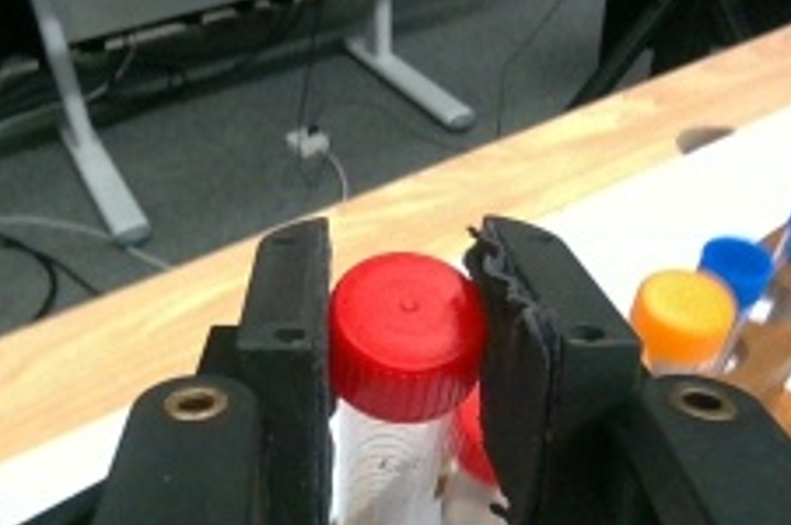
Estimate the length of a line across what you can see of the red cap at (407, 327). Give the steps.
Real span: about 2.1 cm
Edges: (407, 253), (407, 421)
Apparent span = 421 - 253 = 168 px
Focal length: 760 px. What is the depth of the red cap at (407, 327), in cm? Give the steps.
Depth = focal length * real span / apparent span = 760 * 2.1 / 168 = 9.5 cm
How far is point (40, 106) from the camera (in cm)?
182.4
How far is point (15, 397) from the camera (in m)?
0.351
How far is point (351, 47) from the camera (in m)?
1.942
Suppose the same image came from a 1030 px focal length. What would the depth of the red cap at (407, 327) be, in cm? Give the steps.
Depth = focal length * real span / apparent span = 1030 * 2.1 / 168 = 12.9 cm
